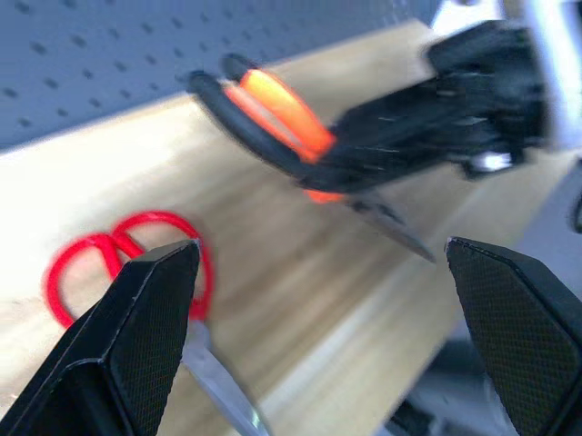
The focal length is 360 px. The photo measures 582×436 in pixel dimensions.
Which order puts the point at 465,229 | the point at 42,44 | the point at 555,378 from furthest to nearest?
the point at 465,229, the point at 42,44, the point at 555,378

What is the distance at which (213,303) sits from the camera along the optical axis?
22.6 cm

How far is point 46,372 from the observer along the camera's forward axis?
0.057m

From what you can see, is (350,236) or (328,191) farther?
(350,236)

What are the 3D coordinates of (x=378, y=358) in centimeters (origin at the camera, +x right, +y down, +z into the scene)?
(5.7, 8.9, 22.9)

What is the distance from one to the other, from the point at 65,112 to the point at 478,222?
0.365 meters

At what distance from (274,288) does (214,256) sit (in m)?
0.046

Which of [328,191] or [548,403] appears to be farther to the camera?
[328,191]

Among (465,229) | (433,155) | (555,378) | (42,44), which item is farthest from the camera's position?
(465,229)

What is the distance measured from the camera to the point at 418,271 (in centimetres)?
27.3

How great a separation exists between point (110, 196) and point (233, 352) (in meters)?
0.141

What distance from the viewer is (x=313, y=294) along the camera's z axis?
0.244 metres

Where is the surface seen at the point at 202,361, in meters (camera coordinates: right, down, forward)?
(-0.047, 0.077, 0.191)

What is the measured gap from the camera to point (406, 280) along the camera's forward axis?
0.266m

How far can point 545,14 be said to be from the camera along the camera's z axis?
11.4cm

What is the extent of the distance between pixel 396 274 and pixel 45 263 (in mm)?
236

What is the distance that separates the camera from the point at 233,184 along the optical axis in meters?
0.283

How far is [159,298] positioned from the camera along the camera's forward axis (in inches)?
2.99

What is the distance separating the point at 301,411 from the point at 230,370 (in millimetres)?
47

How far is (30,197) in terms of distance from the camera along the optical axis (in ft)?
0.785

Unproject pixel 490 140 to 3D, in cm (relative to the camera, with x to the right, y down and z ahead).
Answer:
(7.9, -3.1, 13.9)

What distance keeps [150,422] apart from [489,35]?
0.506 feet

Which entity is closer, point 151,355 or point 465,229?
point 151,355
